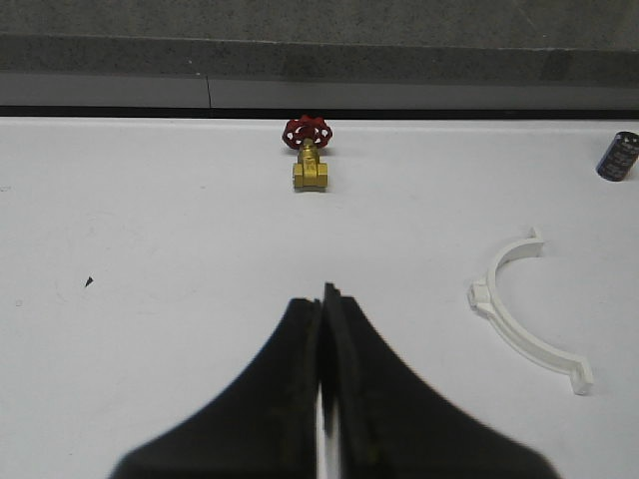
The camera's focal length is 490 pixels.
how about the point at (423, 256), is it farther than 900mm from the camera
No.

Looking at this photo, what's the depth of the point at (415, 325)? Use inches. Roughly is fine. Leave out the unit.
15

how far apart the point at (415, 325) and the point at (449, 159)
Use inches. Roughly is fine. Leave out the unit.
9

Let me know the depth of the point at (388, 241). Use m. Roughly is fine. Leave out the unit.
0.45

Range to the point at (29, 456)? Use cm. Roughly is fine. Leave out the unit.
31

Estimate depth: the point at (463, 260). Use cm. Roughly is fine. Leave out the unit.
44

